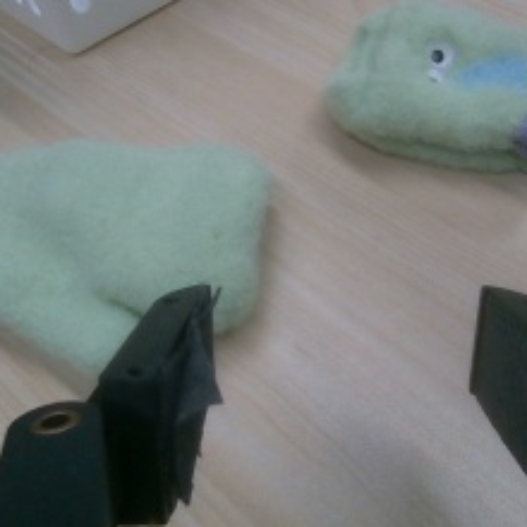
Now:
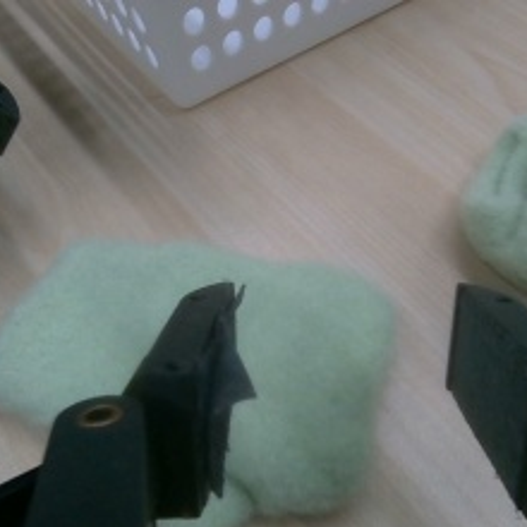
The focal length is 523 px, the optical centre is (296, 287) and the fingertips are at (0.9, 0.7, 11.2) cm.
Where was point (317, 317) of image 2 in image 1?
[197, 178]
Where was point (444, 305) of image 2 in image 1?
[321, 175]
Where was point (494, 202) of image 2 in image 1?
[347, 77]
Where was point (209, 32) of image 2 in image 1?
out of view
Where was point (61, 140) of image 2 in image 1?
out of view
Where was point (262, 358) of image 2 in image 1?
[151, 210]
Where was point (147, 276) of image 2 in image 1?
[43, 168]
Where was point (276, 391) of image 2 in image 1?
[165, 233]
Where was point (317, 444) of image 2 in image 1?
[204, 268]
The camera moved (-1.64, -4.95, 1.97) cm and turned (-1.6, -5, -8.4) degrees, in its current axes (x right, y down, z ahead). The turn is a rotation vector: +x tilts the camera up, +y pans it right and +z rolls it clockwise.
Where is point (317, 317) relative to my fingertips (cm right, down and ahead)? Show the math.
Match in image 1: (197, 178)
Lens distortion: small
Corrected for the turn = (197, 178) rotated by (1.6, 5, 8.4) degrees = (261, 154)
Disparity in y = 154 - 317 = -163 px
Pixels from centre = 154 - 287 = -133 px
Depth = (focal length × move down - pixels from centre × move ahead) / disparity = (523 × (-4.95) - (-133) × 1.97) / (-163) = (-2588.85 - (-262.01)) / (-163) = -2326.84 / (-163) = 14.3 cm
Right of the camera = (x - centre x) × depth / focal length = (317 - 296) × 14.3 / 523 = 0.6 cm
Down from the camera = (y - centre y) × depth / focal length = (317 - 287) × 14.3 / 523 = 0.8 cm
Offset = (right, down, depth) - fingertips = (0.6, 0.8, 14.3) - (0.9, 0.7, 11.2) = (-0.3, 0.1, 3.1) cm
Would closing now pinch that exact spot? no
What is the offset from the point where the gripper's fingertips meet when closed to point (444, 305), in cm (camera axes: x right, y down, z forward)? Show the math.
Match in image 1: (321, 175)
Lens distortion: small
Corrected for the turn = (321, 175) rotated by (1.6, 5, 8.4) degrees = (385, 167)
Disparity in y = 167 - 305 = -138 px
Pixels from centre = 167 - 287 = -120 px
Depth = (focal length × move down - pixels from centre × move ahead) / disparity = (523 × (-4.95) - (-120) × 1.97) / (-138) = (-2588.85 - (-236.4)) / (-138) = -2352.45 / (-138) = 17.0 cm
Right of the camera = (x - centre x) × depth / focal length = (444 - 296) × 17.0 / 523 = 4.8 cm
Down from the camera = (y - centre y) × depth / focal length = (305 - 287) × 17.0 / 523 = 0.6 cm
Offset = (right, down, depth) - fingertips = (4.8, 0.6, 17.0) - (0.9, 0.7, 11.2) = (3.9, -0.1, 5.8) cm
Would closing now pinch that exact spot? no
